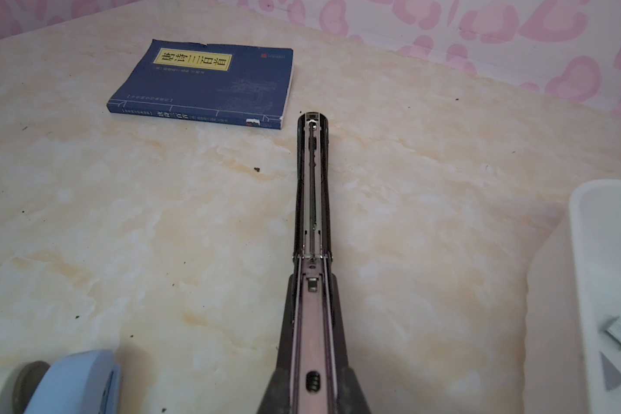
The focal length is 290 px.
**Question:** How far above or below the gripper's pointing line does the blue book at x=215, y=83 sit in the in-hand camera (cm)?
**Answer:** 7 cm up

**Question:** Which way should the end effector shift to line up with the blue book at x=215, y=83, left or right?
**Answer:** left

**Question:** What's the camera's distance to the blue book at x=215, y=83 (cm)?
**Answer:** 34 cm

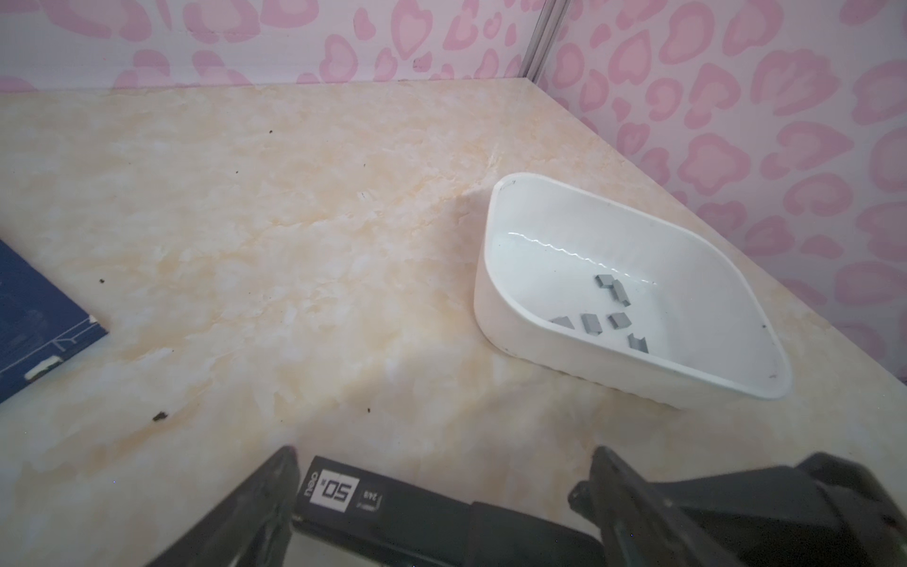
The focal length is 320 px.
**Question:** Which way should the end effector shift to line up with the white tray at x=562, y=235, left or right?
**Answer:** right

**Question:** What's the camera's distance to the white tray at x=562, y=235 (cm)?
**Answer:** 33 cm

